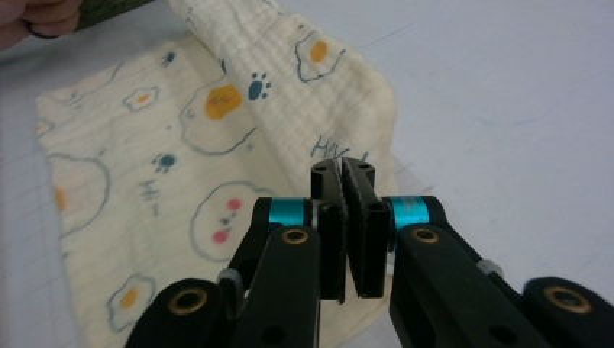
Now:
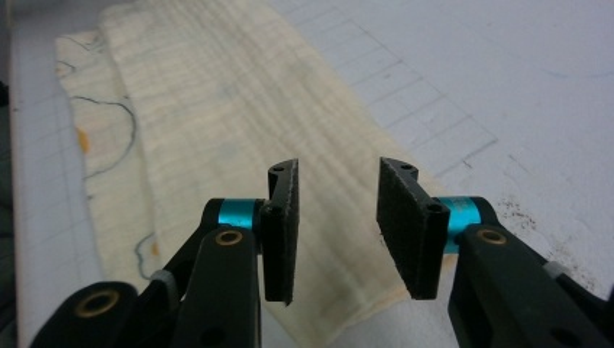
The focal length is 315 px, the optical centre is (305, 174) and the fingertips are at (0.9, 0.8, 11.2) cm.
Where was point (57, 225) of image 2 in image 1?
[33, 283]
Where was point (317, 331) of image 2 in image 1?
out of view
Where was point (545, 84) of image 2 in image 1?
[476, 132]
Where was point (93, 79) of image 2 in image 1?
[70, 135]
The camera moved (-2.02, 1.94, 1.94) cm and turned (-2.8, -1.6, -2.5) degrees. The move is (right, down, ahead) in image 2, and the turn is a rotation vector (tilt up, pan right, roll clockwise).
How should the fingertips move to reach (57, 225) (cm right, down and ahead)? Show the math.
In image 1: (33, 283)
Lens distortion: small
With the camera's turn undone = (33, 283) rotated by (2.8, 1.6, 2.5) degrees = (48, 252)
Shift in y = 252 − 225 = 27 px
Pixels from centre = 252 − 174 = 78 px
Depth = (focal length × move down − pixels from centre × move ahead) / shift = (315 × 1.94 − 78 × 1.94) / 27 = (611.1 − 151.32) / 27 = 459.78 / 27 = 17.0 cm
Right of the camera ≈ -13.6 cm
Down from the camera ≈ 2.8 cm
From the fingertips = (right, down, depth) − fingertips = (-13.6, 2.8, 17.0) − (0.9, 0.8, 11.2) = (-14.5, 2.0, 5.8) cm
If I closed now, would that point be between the fingertips? no
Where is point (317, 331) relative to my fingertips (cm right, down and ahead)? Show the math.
In image 1: out of view, so can't triangulate
Depth by eye ≈ 12.5 cm
Right of the camera = (x − centre x) × depth / focal length = (317 − 305) × 12.5 / 315 = 0.5 cm
Down from the camera = (y − centre y) × depth / focal length = (331 − 174) × 12.5 / 315 = 6.2 cm
From the fingertips = (right, down, depth) − fingertips = (0.5, 6.2, 12.5) − (0.9, 0.8, 11.2) = (-0.4, 5.4, 1.3) cm
If I closed now, would that point be between the fingertips? no
